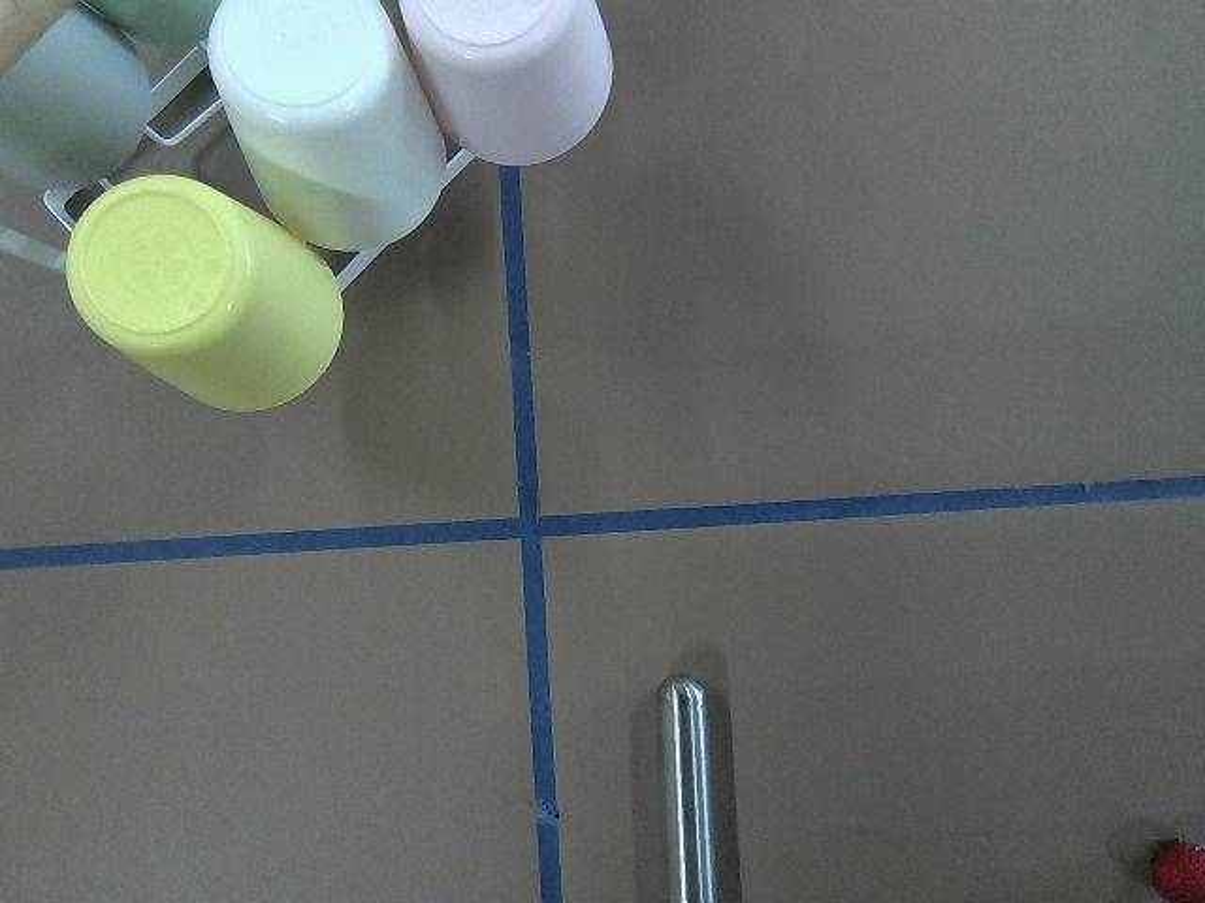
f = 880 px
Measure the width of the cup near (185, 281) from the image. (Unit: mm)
61 mm wide.
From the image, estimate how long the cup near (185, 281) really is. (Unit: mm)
Around 95 mm long.
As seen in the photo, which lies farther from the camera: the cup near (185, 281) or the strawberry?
It's the strawberry.
